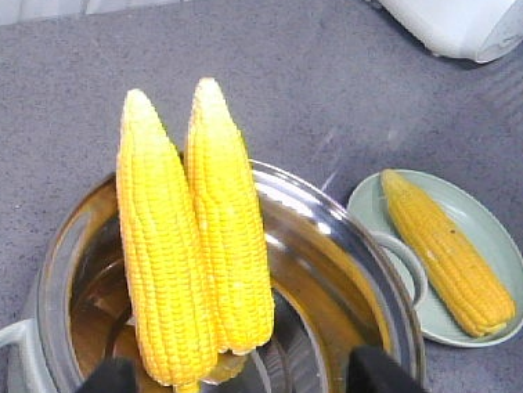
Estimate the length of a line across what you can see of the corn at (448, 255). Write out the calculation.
Real size ≈ 18.3 cm
Opposite edges: (391, 170), (497, 329)
Size in the image = √((497 - 391)² + (329 - 170)²) = 191 px
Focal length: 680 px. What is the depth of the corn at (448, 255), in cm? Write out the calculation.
Distance = focal length · real size / size in the image = 680 · 18.3 / 191 = 65.2 cm
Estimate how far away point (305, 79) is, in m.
0.805
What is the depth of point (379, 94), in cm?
83.9
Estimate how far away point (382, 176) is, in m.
0.684
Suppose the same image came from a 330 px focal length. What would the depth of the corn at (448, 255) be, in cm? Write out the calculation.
Distance = focal length · real size / size in the image = 330 · 18.3 / 191 = 31.6 cm
